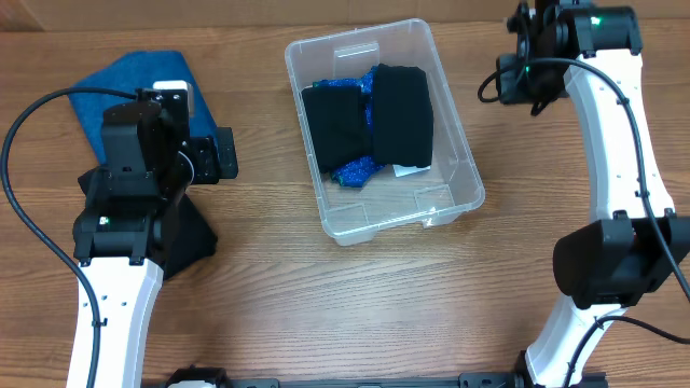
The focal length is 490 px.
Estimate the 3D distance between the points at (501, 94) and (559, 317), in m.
0.310
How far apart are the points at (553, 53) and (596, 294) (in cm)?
27.0
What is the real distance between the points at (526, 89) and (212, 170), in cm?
44.1
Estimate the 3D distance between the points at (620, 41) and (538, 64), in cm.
12.0
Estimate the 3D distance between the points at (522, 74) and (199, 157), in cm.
44.5
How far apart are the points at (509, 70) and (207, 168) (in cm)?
43.9
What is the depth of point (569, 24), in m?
0.528
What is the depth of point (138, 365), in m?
0.440
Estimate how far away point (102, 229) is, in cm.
45.6
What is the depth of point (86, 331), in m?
0.420
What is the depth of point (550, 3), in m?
0.605
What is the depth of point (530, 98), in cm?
69.8
